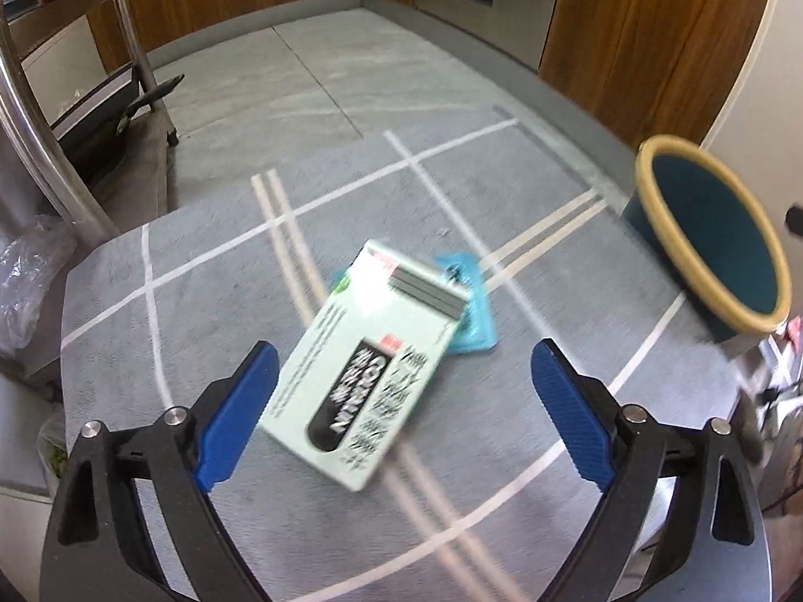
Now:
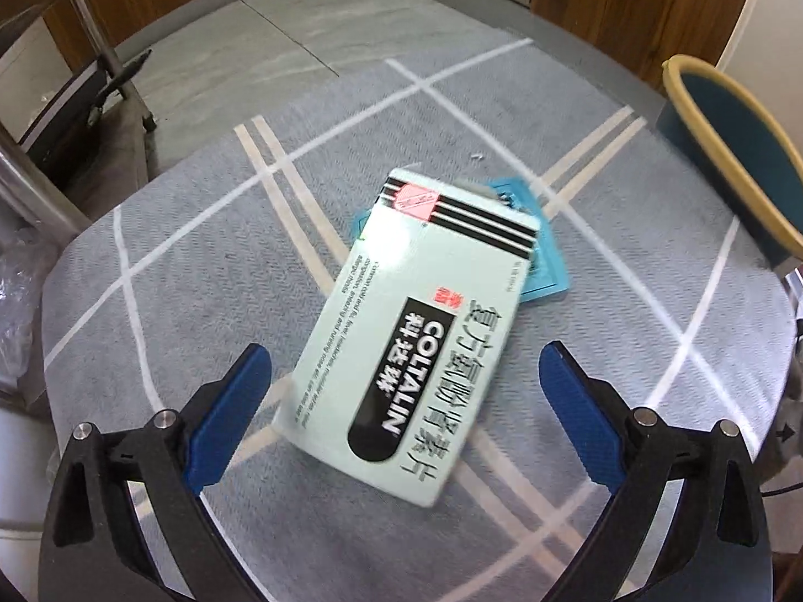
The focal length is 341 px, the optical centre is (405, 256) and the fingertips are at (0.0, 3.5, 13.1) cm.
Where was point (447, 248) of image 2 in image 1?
[396, 306]
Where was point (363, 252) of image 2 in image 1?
[335, 301]
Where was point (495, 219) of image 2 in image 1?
[436, 288]
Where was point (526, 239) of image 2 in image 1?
[457, 307]
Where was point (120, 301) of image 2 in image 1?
[142, 305]
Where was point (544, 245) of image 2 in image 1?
[480, 311]
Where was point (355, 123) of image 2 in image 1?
[349, 190]
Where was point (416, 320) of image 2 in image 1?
[365, 355]
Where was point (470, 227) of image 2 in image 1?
[417, 291]
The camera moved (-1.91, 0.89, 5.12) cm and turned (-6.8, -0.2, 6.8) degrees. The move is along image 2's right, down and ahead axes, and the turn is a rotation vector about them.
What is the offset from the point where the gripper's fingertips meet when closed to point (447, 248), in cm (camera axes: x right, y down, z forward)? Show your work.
Same point in image 1: (396, 306)
Lens distortion: small
Corrected for the turn = (396, 306) rotated by (6.8, 0.2, -6.8) degrees = (401, 266)
Parallax in x = 401 - 447 = -46 px
Pixels from centre = 401 - 405 = -4 px
Depth = (focal length × move right - pixels from centre × move ahead) / parallax = (341 × (-1.91) - (-4) × 5.12) / (-46) = (-651.31 - (-20.48)) / (-46) = -630.83 / (-46) = 13.7 cm
Right of the camera = (x - centre x) × depth / focal length = (447 - 405) × 13.7 / 341 = 1.7 cm
Down from the camera = (y - centre y) × depth / focal length = (248 - 256) × 13.7 / 341 = -0.3 cm
Offset = (right, down, depth) - fingertips = (1.7, -0.3, 13.7) - (0.0, 3.5, 13.1) = (1.7, -3.8, 0.6) cm
Between the fingers? no
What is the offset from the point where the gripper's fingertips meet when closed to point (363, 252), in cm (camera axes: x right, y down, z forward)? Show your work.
Same point in image 1: (335, 301)
Lens distortion: small
Corrected for the turn = (335, 301) rotated by (6.8, 0.2, -6.8) degrees = (340, 268)
Parallax in x = 340 - 363 = -23 px
Pixels from centre = 340 - 405 = -65 px
Depth = (focal length × move right - pixels from centre × move ahead) / parallax = (341 × (-1.91) - (-65) × 5.12) / (-23) = (-651.31 - (-332.8)) / (-23) = -318.51 / (-23) = 13.8 cm
Right of the camera = (x - centre x) × depth / focal length = (363 - 405) × 13.8 / 341 = -1.7 cm
Down from the camera = (y - centre y) × depth / focal length = (252 - 256) × 13.8 / 341 = -0.2 cm
Offset = (right, down, depth) - fingertips = (-1.7, -0.2, 13.8) - (0.0, 3.5, 13.1) = (-1.7, -3.7, 0.7) cm
Between the fingers? no
